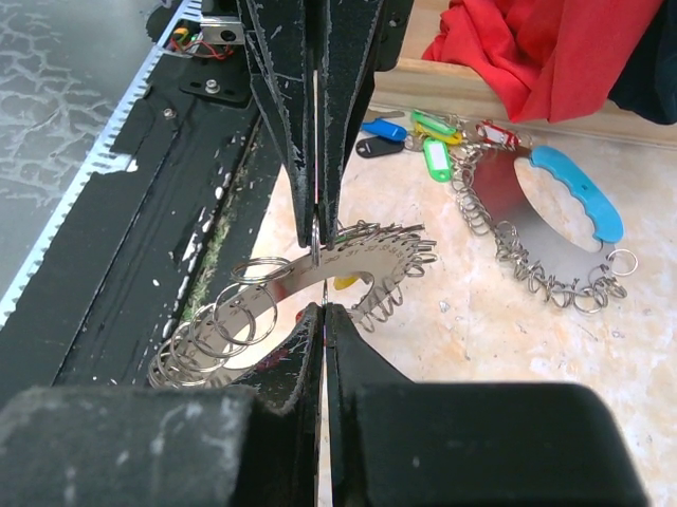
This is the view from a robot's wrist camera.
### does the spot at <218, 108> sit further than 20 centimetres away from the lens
Yep

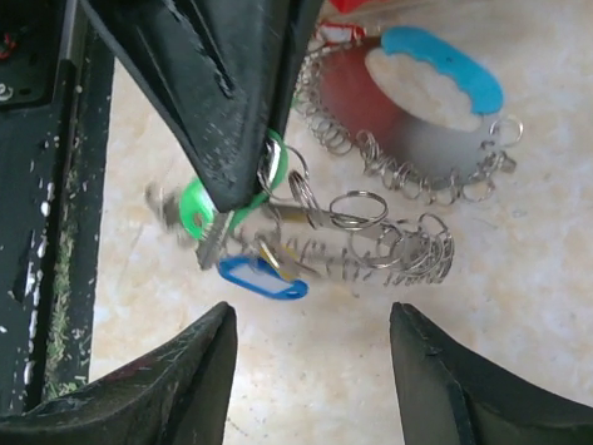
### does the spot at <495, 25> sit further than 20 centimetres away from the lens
Yep

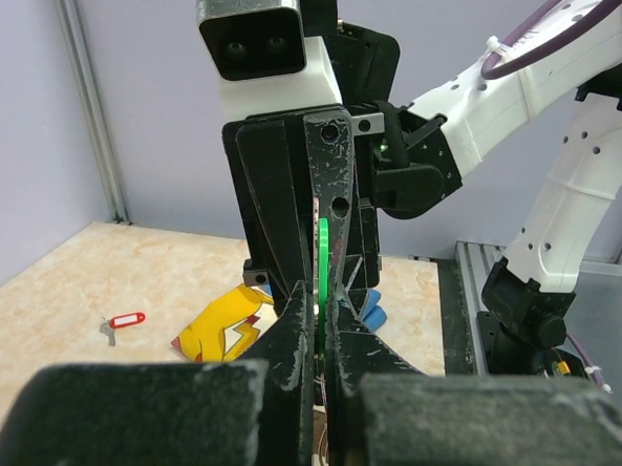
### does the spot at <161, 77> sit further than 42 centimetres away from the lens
Yep

